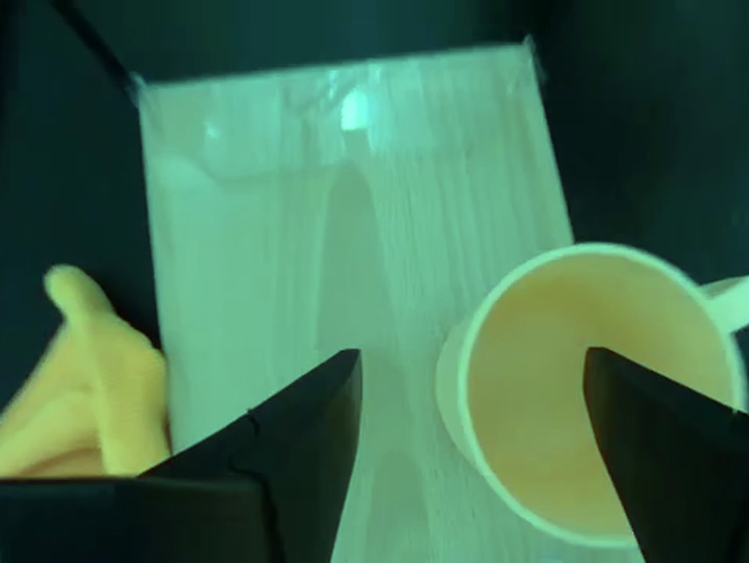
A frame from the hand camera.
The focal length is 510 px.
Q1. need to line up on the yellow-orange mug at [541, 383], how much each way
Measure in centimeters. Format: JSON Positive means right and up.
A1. {"right_cm": 4.2, "up_cm": -6.7}

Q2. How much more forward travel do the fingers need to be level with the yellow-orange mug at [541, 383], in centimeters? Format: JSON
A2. {"answer_cm": 10.9}

